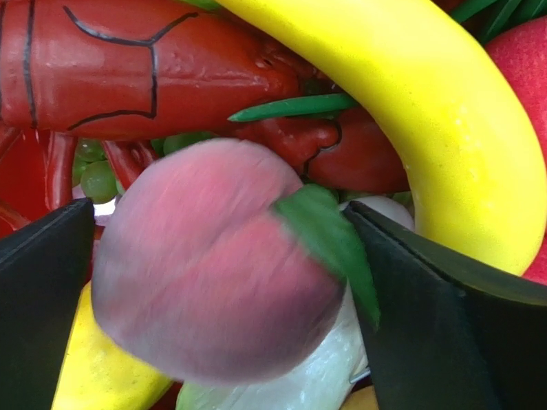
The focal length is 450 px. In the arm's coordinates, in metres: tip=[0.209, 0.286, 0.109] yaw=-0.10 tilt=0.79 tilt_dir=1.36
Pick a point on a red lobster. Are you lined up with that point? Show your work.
Red lobster: pixel (39, 59)
Going straight down, the gripper lands at: (213, 211)
Gap right in the image: about -0.052 m
Gap up in the image: about 0.049 m
Image right, in the arm's axes = (cos(yaw), sin(yaw)) = (cos(-0.10), sin(-0.10)) = (0.995, -0.100)
Image up, in the arm's axes = (-sin(yaw), cos(yaw)) = (0.100, 0.995)
Move = gap right * image right + gap up * image up = -0.052 * (0.995, -0.100) + 0.049 * (0.100, 0.995) = (-0.047, 0.054) m
Target = tip + move = (0.209, 0.286) + (-0.047, 0.054) = (0.162, 0.340) m
Distance to move = sqrt((-0.047)^2 + 0.054^2) = 0.072 m
Lined up (within 0.02 m)? 0.072 >= 0.02, so no
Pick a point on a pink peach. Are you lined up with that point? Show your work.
Pink peach: pixel (214, 265)
Going straight down, the gripper lands at: (213, 211)
Gap right in the image: about -0.003 m
Gap up in the image: about -0.006 m
Image right, in the arm's axes = (cos(yaw), sin(yaw)) = (cos(-0.10), sin(-0.10)) = (0.995, -0.100)
Image up, in the arm's axes = (-sin(yaw), cos(yaw)) = (0.100, 0.995)
Move = gap right * image right + gap up * image up = -0.003 * (0.995, -0.100) + (-0.006) * (0.100, 0.995) = (-0.004, -0.006) m
Target = tip + move = (0.209, 0.286) + (-0.004, -0.006) = (0.205, 0.280) m
Distance to move = sqrt((-0.004)^2 + (-0.006)^2) = 0.007 m
Lined up (within 0.02 m)? 0.007 < 0.02, so yes
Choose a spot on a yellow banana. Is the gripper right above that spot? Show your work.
Yellow banana: pixel (390, 69)
Going straight down, the gripper lands at: (213, 211)
Gap right in the image: about 0.047 m
Gap up in the image: about 0.044 m
Image right, in the arm's axes = (cos(yaw), sin(yaw)) = (cos(-0.10), sin(-0.10)) = (0.995, -0.100)
Image up, in the arm's axes = (-sin(yaw), cos(yaw)) = (0.100, 0.995)
Move = gap right * image right + gap up * image up = 0.047 * (0.995, -0.100) + 0.044 * (0.100, 0.995) = (0.051, 0.039) m
Target = tip + move = (0.209, 0.286) + (0.051, 0.039) = (0.260, 0.325) m
Distance to move = sqrt(0.051^2 + 0.039^2) = 0.064 m
Lined up (within 0.02 m)? 0.064 >= 0.02, so no
